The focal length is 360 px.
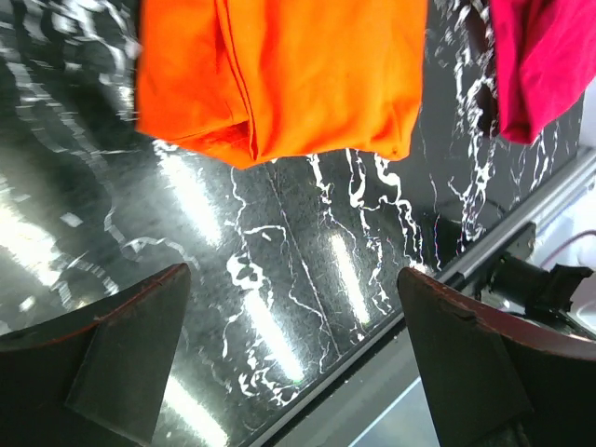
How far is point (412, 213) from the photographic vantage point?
1.320 ft

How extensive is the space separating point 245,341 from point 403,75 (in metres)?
0.268

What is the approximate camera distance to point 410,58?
29.7cm

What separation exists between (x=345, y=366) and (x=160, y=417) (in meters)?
0.215

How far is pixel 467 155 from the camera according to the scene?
1.387 feet

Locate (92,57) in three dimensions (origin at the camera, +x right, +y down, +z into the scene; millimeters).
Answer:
(-114, -94, 198)

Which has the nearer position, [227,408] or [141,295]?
[141,295]

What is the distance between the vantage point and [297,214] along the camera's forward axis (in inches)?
12.38

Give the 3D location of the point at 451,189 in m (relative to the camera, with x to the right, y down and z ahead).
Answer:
(0.180, -0.044, 0.429)

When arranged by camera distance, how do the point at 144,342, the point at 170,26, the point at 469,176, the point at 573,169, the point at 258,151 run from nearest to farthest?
the point at 144,342
the point at 170,26
the point at 258,151
the point at 469,176
the point at 573,169

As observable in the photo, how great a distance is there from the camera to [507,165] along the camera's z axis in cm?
48.0

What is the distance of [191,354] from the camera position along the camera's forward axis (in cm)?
30.3

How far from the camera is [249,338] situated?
333 mm

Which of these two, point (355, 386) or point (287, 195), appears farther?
point (355, 386)

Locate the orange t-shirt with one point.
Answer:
(279, 74)

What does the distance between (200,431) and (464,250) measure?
39.0 cm

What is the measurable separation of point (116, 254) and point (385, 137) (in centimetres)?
21.6

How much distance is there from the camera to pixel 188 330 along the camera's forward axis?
29.4 centimetres
